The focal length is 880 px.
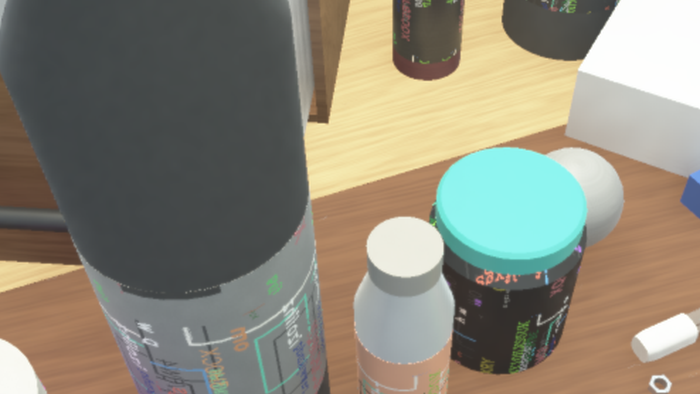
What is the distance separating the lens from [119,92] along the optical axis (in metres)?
0.24

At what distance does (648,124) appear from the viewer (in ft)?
1.70

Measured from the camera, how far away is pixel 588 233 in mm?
465

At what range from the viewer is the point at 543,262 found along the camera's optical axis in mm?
378

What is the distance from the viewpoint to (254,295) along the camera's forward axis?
1.018ft

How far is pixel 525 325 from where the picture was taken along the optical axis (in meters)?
0.41

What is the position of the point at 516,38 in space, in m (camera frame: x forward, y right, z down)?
(0.620, 0.118, -0.112)

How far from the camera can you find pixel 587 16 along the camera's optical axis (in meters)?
0.58

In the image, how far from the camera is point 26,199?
0.45 metres

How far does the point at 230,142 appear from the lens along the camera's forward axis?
25.6 centimetres
